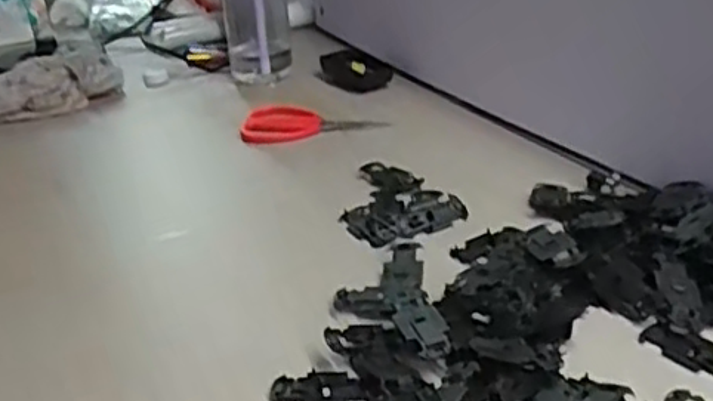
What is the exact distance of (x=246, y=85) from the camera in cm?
100.6

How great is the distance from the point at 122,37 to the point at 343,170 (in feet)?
1.965

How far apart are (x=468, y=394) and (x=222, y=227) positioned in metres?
0.342

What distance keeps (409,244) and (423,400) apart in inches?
7.26

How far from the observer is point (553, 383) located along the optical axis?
1.521 feet

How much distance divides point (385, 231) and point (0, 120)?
1.721 feet

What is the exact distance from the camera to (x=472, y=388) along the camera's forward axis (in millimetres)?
450

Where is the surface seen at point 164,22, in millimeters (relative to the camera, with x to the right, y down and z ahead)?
(-268, -248, 1149)

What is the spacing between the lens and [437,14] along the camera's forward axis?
127.2 cm

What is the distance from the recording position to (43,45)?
1097mm

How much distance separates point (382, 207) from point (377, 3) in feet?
2.036

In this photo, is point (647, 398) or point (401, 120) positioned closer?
point (647, 398)

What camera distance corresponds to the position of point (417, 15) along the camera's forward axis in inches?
49.95

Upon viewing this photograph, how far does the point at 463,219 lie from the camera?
2.191 feet

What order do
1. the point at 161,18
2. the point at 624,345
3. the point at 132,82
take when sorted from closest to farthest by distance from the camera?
1. the point at 624,345
2. the point at 132,82
3. the point at 161,18

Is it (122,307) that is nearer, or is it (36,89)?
(122,307)

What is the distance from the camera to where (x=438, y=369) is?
19.03 inches

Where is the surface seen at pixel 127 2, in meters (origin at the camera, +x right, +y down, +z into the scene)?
(-0.359, -0.311, 1.289)

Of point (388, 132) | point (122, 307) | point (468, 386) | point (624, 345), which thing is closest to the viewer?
point (468, 386)

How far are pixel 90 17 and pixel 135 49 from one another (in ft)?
0.536

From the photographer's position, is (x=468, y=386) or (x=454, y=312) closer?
(x=468, y=386)

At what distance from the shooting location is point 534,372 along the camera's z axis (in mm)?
471

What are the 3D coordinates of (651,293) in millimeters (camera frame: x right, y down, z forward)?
(188, 60, 530)
